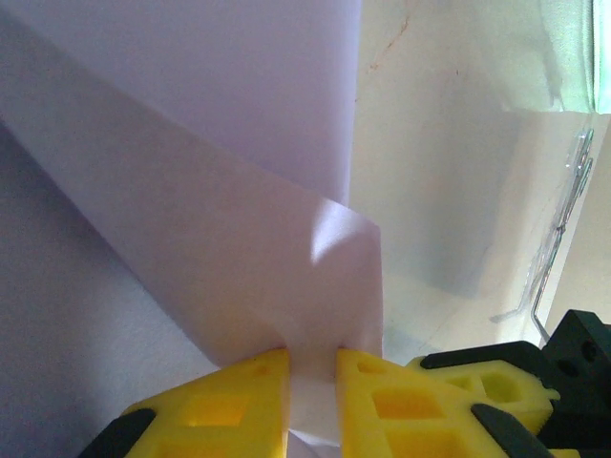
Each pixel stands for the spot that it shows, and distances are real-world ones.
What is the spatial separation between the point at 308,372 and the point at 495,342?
0.980 feet

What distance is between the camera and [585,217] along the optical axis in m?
0.564

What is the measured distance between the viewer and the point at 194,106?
0.070m

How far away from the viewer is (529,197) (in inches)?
11.26

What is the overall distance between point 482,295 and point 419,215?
138 mm

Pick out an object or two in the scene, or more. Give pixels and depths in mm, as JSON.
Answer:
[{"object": "case", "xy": [573, 49], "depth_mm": 268}]

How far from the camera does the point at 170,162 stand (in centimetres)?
6.2

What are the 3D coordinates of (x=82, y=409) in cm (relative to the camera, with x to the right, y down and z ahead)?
(-4.2, 3.4, 7.0)

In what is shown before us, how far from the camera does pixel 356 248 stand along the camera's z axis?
0.089 meters

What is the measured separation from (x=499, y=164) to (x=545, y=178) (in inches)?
5.30

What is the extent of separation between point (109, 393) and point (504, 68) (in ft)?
0.671

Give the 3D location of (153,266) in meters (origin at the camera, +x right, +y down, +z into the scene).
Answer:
(-0.027, 0.007, 0.067)

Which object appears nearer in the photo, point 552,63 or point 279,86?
point 279,86

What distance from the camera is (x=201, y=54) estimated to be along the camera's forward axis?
6.9 centimetres

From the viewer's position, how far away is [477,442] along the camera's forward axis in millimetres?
54

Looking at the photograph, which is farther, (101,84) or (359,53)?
(359,53)

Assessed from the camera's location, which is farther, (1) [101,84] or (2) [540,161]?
(2) [540,161]

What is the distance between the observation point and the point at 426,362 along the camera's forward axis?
5.13 inches
